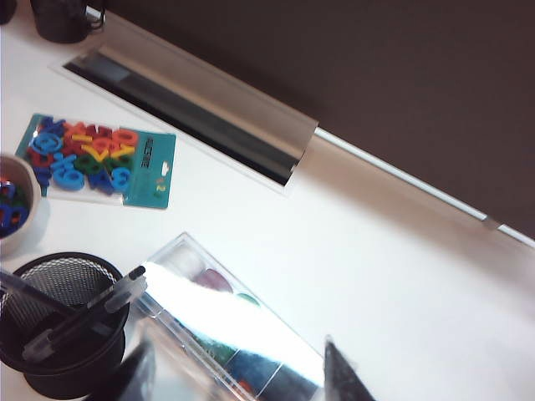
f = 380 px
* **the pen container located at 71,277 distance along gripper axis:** 16.6 centimetres
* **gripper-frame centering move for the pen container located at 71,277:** left: 15.8 centimetres / down: 13.5 centimetres
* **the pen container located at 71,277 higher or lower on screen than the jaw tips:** higher
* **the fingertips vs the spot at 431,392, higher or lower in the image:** higher
